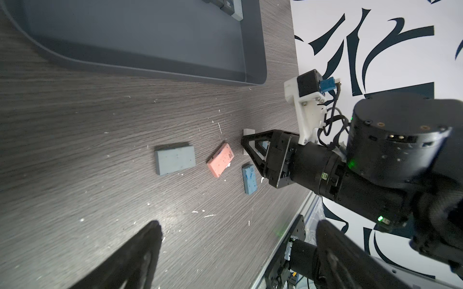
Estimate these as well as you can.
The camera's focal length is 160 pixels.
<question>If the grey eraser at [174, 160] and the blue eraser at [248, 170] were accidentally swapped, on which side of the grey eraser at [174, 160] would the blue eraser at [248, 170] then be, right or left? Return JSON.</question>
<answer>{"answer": "left"}</answer>
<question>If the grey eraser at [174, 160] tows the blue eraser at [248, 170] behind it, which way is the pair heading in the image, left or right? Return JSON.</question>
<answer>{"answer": "left"}</answer>
